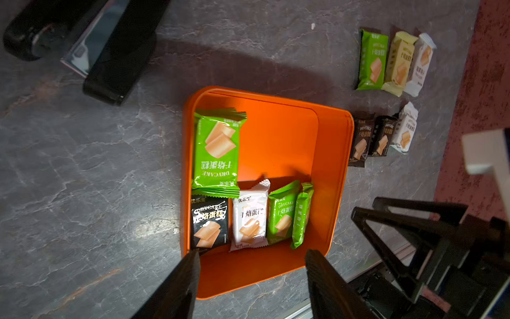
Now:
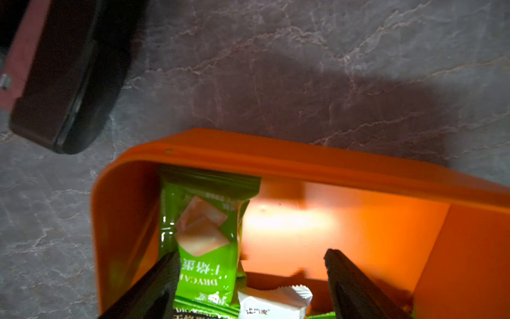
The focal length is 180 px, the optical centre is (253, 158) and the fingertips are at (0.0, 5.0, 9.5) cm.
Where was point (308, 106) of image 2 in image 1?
[258, 80]
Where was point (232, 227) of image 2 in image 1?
[237, 138]
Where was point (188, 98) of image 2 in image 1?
[194, 73]
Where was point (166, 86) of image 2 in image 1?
[179, 64]
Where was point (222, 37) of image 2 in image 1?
[213, 39]
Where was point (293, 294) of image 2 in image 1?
[261, 186]
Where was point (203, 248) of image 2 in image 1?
[221, 152]
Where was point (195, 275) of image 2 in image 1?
[217, 170]
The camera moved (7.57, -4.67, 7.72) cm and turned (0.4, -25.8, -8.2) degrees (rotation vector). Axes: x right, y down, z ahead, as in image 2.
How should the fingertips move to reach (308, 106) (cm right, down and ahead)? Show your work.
Match in image 1: (258, 80)
Lens distortion: small
With the camera's turn undone = (258, 80) rotated by (-0.4, 25.8, 8.2) degrees = (359, 79)
Parallax in x = 359 - 308 = 51 px
Pixels from centre = 359 - 253 = 106 px
Depth = (focal length · move right - pixels from centre · move ahead) / parallax = (180 · 7.57 - 106 · 7.72) / 51 = (1362.6 - 818.32) / 51 = 544.28 / 51 = 10.7 cm
Right of the camera ≈ 3.3 cm
Down from the camera ≈ -2.9 cm
From the fingertips = (right, down, depth) - fingertips = (3.3, -2.9, 10.7) - (0.0, 5.0, 9.5) = (3.3, -7.9, 1.2) cm
Would closing now pinch that exact spot? no
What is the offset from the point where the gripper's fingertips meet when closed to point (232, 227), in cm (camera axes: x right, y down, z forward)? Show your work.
Match in image 1: (237, 138)
Lens distortion: small
With the camera's turn undone = (237, 138) rotated by (-0.4, 25.8, 8.2) degrees = (324, 142)
Parallax in x = 324 - 232 = 92 px
Pixels from centre = 324 - 253 = 71 px
Depth = (focal length · move right - pixels from centre · move ahead) / parallax = (180 · 7.57 - 71 · 7.72) / 92 = (1362.6 - 548.12) / 92 = 814.48 / 92 = 8.9 cm
Right of the camera ≈ -1.0 cm
Down from the camera ≈ 3.2 cm
From the fingertips = (right, down, depth) - fingertips = (-1.0, 3.2, 8.9) - (0.0, 5.0, 9.5) = (-1.0, -1.8, -0.6) cm
Would closing now pinch that exact spot? no
